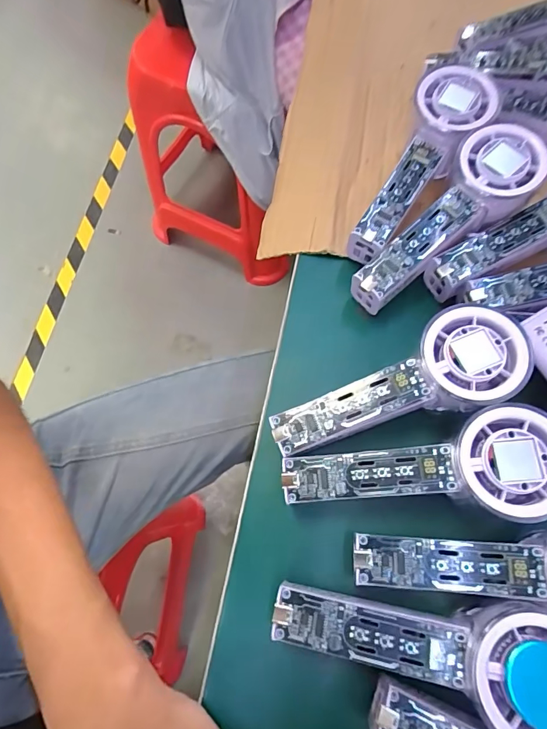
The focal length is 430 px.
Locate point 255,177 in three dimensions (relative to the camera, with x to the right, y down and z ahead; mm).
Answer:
(-35, -367, 848)

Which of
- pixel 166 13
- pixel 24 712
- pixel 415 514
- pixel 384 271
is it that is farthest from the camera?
pixel 166 13

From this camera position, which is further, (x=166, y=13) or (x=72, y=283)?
(x=72, y=283)

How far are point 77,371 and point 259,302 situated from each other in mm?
495

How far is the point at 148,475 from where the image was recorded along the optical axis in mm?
457

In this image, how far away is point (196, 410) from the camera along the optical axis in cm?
47.4

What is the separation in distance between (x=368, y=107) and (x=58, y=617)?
428mm

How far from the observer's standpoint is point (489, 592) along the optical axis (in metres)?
0.214

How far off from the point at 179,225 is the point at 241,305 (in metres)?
0.273

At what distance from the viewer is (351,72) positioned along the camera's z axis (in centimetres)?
37.4

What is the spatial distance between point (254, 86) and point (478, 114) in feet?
2.764

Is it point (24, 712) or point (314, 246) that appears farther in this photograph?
point (24, 712)

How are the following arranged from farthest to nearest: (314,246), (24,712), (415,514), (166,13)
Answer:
(166,13)
(24,712)
(314,246)
(415,514)

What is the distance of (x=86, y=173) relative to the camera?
4.940 feet

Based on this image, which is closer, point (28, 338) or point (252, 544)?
point (252, 544)

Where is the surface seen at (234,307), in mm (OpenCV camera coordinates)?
(-105, -153, 1162)

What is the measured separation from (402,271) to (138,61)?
80.0cm

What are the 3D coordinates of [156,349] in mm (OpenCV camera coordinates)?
(-298, -38, 1103)

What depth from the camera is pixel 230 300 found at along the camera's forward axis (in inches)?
46.20

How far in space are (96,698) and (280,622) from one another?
0.108 metres

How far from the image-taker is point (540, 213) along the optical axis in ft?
0.930

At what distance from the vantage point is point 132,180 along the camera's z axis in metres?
1.402

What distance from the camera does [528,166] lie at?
273 millimetres
